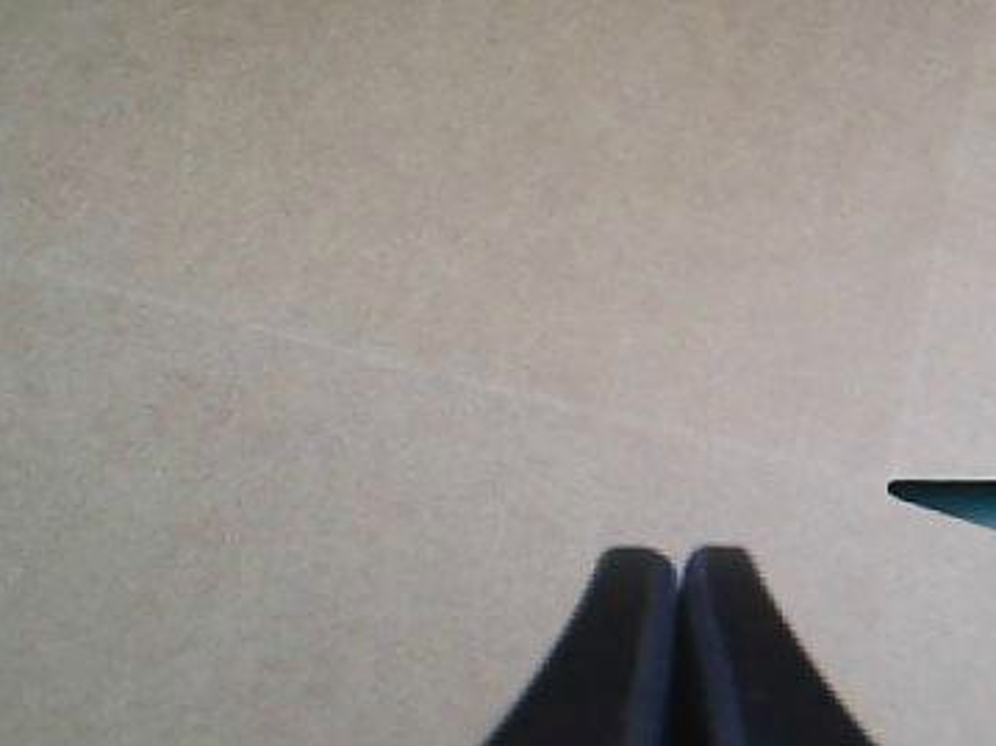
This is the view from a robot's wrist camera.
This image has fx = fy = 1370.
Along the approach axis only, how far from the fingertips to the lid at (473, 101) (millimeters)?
182
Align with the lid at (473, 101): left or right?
left
